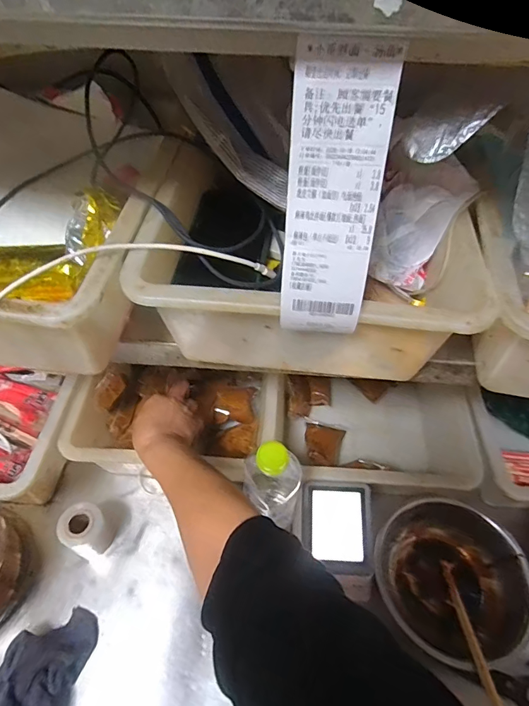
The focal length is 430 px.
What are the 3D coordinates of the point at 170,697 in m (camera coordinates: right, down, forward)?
(-0.107, 0.393, 0.491)

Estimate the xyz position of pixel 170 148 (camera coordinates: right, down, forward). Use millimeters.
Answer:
(-99, -215, 453)

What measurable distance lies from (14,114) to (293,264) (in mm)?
417

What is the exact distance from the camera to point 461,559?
58.5 centimetres

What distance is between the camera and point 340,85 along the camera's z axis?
0.753ft

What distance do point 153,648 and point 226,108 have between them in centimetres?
60.7

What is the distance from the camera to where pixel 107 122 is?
0.516m

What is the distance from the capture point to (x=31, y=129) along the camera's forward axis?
0.492 m

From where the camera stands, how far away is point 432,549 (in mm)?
591

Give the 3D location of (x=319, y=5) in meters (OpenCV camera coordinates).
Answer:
(0.024, -0.153, 0.190)

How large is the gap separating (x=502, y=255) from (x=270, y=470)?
0.282m

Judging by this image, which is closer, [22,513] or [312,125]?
[312,125]

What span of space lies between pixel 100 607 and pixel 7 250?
0.438 meters

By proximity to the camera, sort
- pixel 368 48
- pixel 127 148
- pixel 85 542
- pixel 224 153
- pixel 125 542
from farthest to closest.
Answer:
pixel 125 542
pixel 85 542
pixel 127 148
pixel 224 153
pixel 368 48

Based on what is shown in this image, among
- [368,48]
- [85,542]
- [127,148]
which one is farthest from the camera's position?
[85,542]

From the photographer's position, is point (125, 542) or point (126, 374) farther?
point (126, 374)

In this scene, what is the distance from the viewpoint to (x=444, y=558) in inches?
23.03

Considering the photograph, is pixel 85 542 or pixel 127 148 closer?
pixel 127 148

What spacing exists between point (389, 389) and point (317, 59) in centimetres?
59.8

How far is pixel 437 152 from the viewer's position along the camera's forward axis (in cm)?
26.1

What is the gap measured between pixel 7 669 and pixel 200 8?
62.2 centimetres

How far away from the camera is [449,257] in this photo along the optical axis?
1.198ft

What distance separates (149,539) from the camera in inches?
23.26
